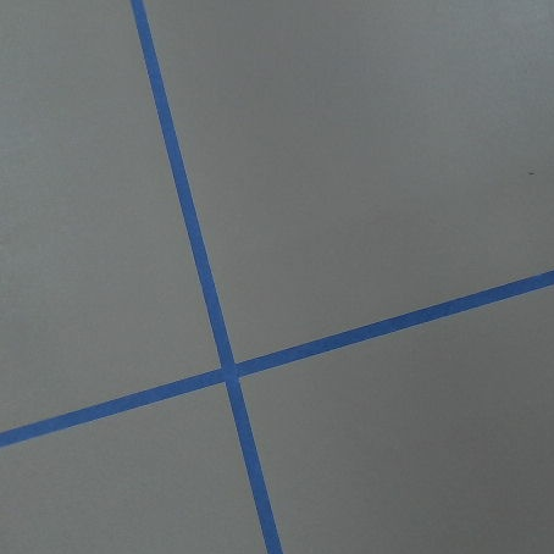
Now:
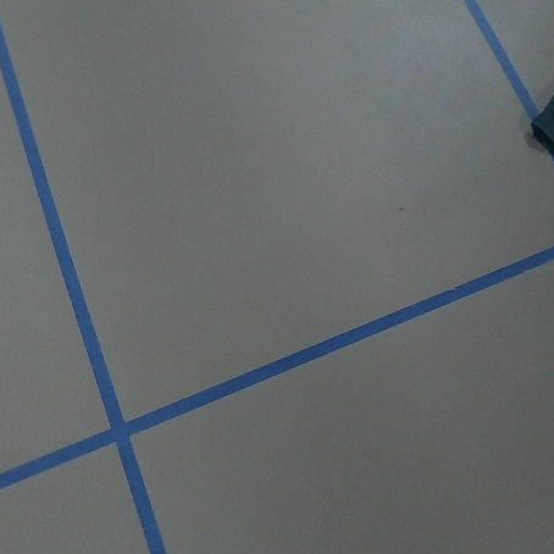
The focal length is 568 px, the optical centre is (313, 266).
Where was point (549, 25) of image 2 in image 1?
out of view
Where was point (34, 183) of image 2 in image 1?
[160, 121]
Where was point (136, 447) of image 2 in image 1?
[244, 388]
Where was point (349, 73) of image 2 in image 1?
[486, 26]
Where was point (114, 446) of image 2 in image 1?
[223, 385]
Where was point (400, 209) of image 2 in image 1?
[530, 174]
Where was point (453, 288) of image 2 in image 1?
out of view
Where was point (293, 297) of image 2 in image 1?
[410, 256]
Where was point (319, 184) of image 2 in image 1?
[445, 142]
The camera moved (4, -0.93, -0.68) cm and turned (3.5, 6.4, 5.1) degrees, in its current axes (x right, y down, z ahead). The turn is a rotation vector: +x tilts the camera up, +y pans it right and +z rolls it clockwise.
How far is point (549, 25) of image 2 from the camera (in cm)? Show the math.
In image 1: out of view, so can't triangulate
Depth by eye ≈ 51.3 cm
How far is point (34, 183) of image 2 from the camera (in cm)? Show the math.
In image 1: (160, 121)
Lens distortion: small
With the camera's turn undone = (160, 121) rotated by (-3.5, -6.4, -5.1) degrees = (81, 170)
Parallax in x = 81 - 34 = 47 px
Pixels from centre = 81 - 313 = -232 px
Depth = (focal length · move right - pixels from centre · move ahead) / parallax = (568 · 4 - (-232) · (-0.68)) / 47 = (2272 - 157.76) / 47 = 2114.24 / 47 = 45.0 cm
